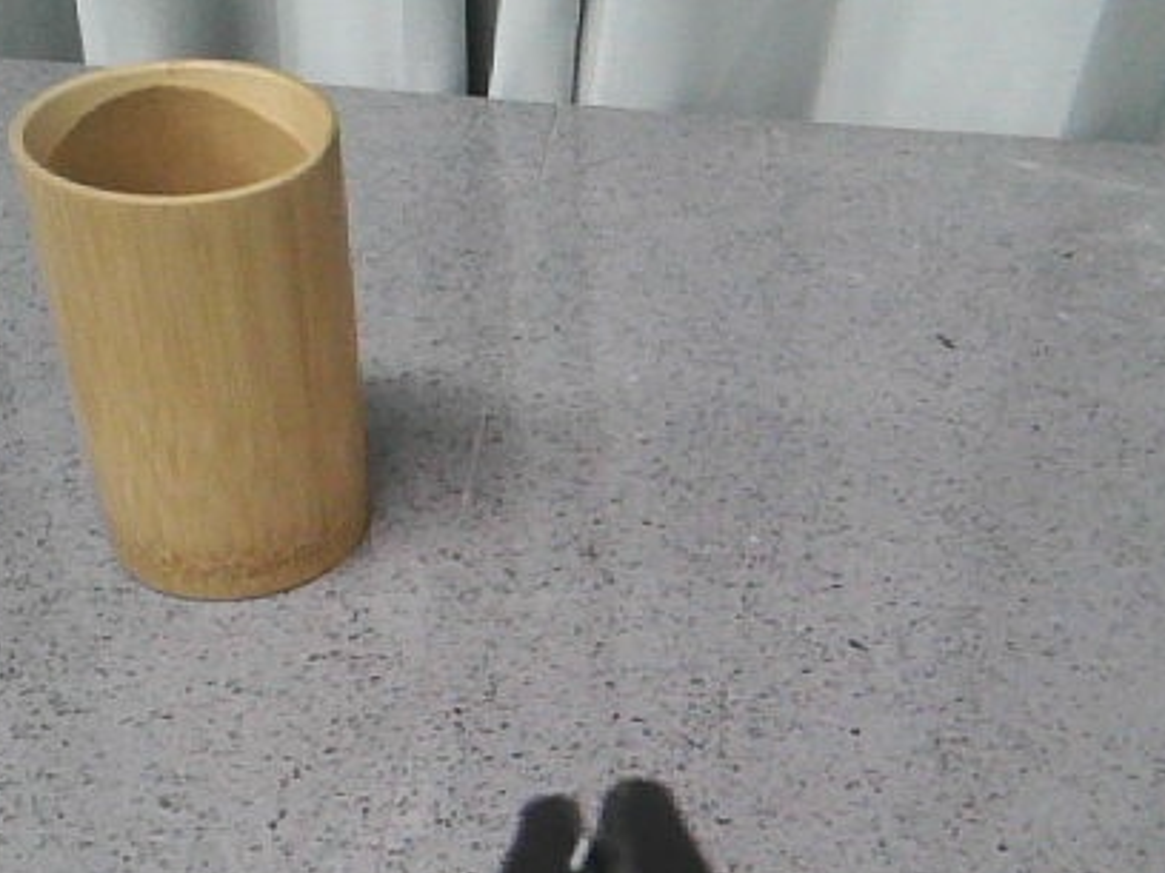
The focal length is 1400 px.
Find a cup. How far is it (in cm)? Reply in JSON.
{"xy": [161, 166], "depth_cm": 39.0}
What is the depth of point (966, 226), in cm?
60.6
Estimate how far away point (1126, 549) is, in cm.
44.5
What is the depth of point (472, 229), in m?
0.584
